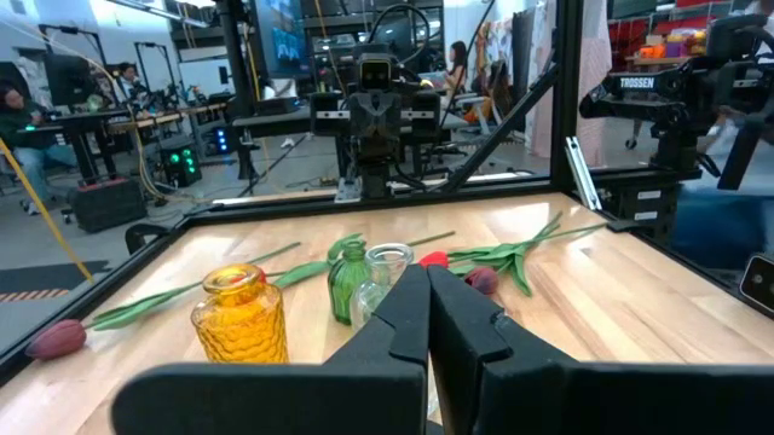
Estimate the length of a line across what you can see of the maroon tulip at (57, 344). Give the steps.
Real size ≈ 3.1 cm
Edges: (49, 328), (62, 355)
Apparent size = √((62 − 49)² + (355 − 328)²) = 30 px
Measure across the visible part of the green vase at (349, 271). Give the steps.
Real size ≈ 8.2 cm
Edges: (333, 313), (362, 241)
Apparent size = √((362 − 333)² + (313 − 241)²) = 78 px
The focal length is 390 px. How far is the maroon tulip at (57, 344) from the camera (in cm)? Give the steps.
Distance = focal length × real size / apparent size = 390 × 3.1 / 30 = 40.3 cm
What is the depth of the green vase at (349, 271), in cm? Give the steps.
Distance = focal length × real size / apparent size = 390 × 8.2 / 78 = 41.0 cm
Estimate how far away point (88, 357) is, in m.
0.395
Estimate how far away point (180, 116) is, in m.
4.837
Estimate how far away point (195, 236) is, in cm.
70.6
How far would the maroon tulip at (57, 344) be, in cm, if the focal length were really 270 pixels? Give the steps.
Distance = focal length × real size / apparent size = 270 × 3.1 / 30 = 27.9 cm
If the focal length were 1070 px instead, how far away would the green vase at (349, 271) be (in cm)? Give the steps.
Distance = focal length × real size / apparent size = 1070 × 8.2 / 78 = 112.5 cm
